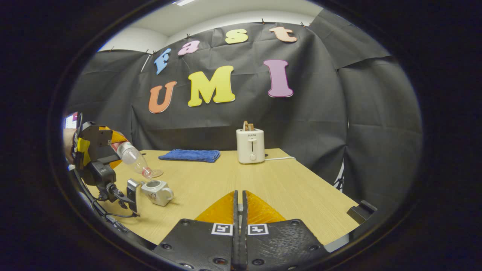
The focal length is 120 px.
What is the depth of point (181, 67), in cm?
82.0
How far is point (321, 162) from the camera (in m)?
0.72
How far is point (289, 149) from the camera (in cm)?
77.9
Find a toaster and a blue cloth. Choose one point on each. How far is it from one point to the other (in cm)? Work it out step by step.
Toaster: at (250, 145), depth: about 56.6 cm
Blue cloth: at (190, 155), depth: about 68.3 cm
Gap in the image plane: about 34.2 cm
Depth gap = 68.3 - 56.6 = 11.7 cm
Distance = sqrt(gap in the image plane^2 + depth gap^2) = sqrt(34.2^2 + 11.7^2) = 36.1 cm
